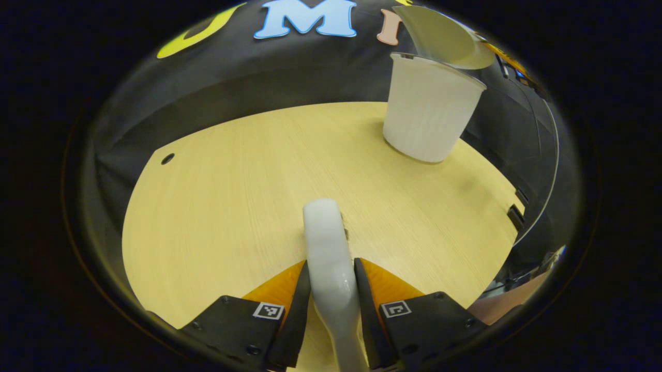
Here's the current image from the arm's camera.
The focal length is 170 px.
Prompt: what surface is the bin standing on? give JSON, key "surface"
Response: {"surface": "light wood-look tabletop"}

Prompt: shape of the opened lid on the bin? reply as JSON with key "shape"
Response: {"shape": "round"}

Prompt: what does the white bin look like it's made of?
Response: translucent white plastic

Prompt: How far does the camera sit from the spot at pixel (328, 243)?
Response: 13.1 cm

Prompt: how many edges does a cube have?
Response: 12 edges

